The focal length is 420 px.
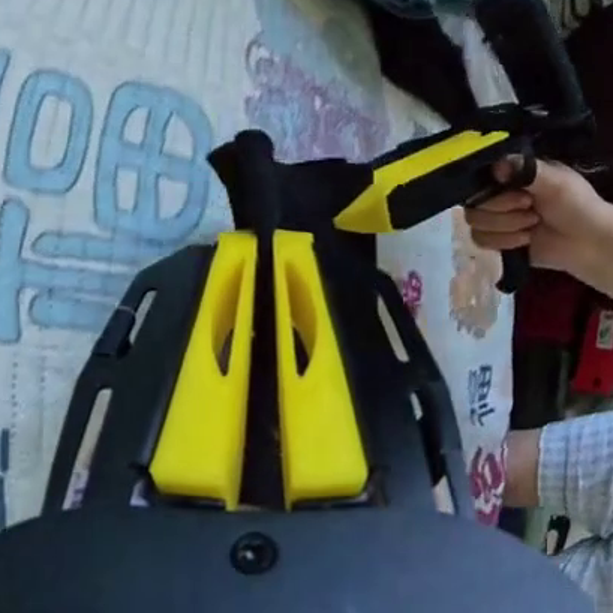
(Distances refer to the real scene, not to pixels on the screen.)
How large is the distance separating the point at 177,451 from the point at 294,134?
19.7 centimetres

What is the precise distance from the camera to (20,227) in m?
0.125

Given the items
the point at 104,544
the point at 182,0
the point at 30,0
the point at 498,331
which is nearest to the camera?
the point at 104,544

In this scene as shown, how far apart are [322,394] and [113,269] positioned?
11.1cm

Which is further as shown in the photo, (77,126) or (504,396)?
(504,396)

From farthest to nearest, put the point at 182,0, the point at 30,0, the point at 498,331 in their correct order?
the point at 498,331 > the point at 182,0 > the point at 30,0

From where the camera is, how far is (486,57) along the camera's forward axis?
1.094ft

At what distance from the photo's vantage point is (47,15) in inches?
4.76

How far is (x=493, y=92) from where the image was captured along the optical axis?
0.360 m

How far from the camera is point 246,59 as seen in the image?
19.6 cm

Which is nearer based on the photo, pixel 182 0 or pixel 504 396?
pixel 182 0

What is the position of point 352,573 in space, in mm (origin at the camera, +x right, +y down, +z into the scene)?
(7, 36, 51)

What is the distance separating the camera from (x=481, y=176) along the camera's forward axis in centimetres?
19.2

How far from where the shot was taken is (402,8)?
9.87 inches

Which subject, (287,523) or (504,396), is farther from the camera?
(504,396)

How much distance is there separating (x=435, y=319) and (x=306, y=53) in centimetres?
22.6

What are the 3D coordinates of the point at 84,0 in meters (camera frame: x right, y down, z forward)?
(-0.095, -0.128, 0.131)

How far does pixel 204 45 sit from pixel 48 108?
8.9cm

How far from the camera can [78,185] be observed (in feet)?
0.459

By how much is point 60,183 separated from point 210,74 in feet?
0.311

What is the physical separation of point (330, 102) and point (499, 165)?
0.380 ft

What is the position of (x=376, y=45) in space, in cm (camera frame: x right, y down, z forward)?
(6.2, -20.7, 29.4)

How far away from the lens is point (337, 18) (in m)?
0.256
